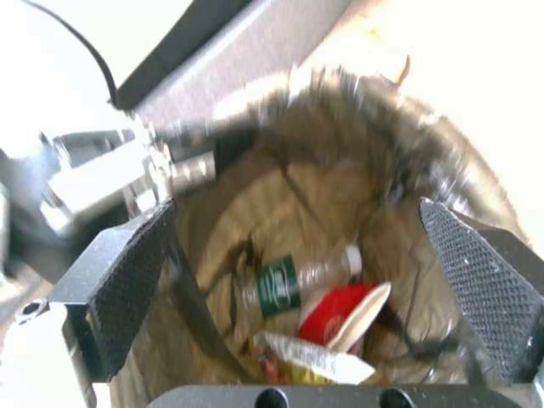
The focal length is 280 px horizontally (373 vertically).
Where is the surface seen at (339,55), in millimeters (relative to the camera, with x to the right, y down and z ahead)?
(193, -319, 792)

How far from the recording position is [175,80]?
69.4cm

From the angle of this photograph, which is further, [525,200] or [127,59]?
[127,59]

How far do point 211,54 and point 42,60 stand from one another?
35.3cm

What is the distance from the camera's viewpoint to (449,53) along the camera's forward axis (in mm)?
629

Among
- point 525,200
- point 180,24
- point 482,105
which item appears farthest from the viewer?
point 180,24

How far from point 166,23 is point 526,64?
0.75 meters

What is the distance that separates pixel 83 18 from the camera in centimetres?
54.4

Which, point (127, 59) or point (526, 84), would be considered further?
point (127, 59)

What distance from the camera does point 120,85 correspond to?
66.4cm

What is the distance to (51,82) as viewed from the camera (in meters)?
0.58

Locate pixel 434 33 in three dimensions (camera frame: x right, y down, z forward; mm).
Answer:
(401, -315, 678)

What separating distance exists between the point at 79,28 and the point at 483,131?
0.80 m

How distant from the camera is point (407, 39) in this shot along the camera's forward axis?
70.7 centimetres

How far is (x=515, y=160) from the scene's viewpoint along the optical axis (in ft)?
1.49

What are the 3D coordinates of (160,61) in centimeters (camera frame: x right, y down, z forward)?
(-27.8, -26.3, 67.8)

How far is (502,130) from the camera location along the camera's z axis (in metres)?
0.49

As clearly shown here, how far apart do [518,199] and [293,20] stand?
2.017 ft

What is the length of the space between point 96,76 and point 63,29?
0.292 ft

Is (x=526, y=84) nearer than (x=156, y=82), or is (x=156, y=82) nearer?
(x=526, y=84)

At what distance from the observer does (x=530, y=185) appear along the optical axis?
430mm

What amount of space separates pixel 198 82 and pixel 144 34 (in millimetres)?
144

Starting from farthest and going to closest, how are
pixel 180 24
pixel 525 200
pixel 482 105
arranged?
pixel 180 24
pixel 482 105
pixel 525 200
